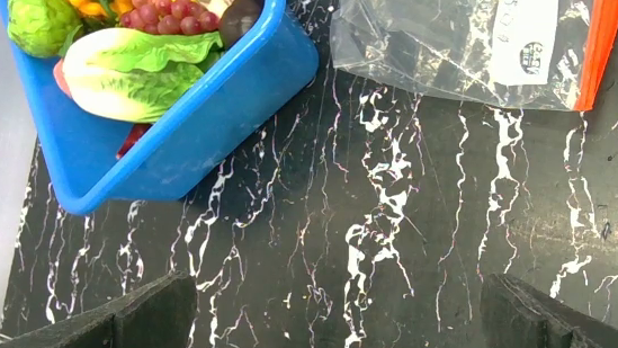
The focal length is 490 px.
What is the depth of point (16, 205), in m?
0.737
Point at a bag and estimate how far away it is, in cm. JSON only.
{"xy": [483, 26], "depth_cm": 40.3}
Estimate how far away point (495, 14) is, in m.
0.400
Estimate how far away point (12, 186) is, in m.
0.741
